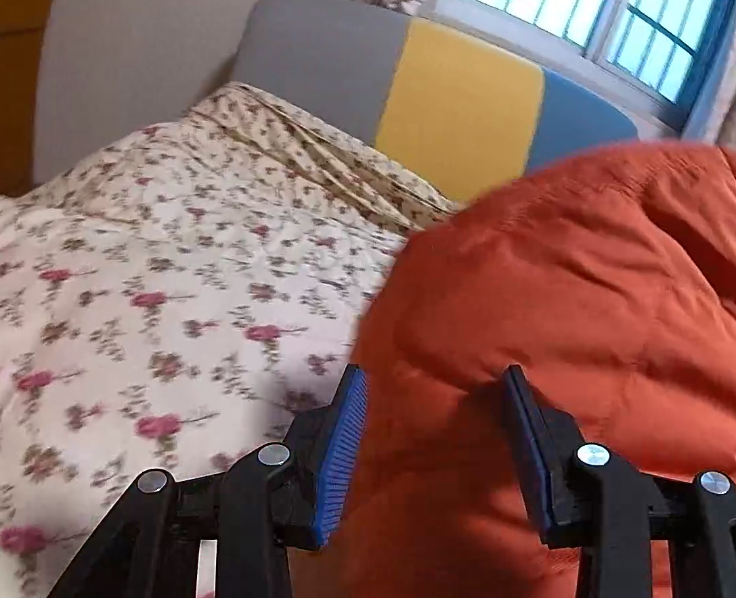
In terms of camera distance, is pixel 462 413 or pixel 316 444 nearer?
pixel 316 444

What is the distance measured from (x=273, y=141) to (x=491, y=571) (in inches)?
36.42

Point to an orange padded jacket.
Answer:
(605,309)

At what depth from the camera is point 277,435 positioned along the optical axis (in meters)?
0.268

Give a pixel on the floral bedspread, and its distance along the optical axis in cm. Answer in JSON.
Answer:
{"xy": [97, 295], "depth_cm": 30.7}

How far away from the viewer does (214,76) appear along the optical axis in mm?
1124

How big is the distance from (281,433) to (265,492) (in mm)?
212

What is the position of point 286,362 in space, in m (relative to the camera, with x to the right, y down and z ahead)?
(-0.065, 0.050, 0.326)

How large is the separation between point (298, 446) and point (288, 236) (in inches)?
21.16

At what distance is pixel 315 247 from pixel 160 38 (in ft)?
3.525

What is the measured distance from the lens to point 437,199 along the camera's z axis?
0.895m

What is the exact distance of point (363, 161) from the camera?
2.890ft

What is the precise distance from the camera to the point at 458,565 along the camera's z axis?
89 mm

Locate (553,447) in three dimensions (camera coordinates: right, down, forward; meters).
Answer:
(0.037, 0.032, 0.077)

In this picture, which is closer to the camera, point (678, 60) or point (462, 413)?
point (462, 413)

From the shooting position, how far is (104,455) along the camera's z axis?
203mm

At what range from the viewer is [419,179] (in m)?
0.892

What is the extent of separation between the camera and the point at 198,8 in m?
0.996

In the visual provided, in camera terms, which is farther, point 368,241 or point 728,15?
point 728,15
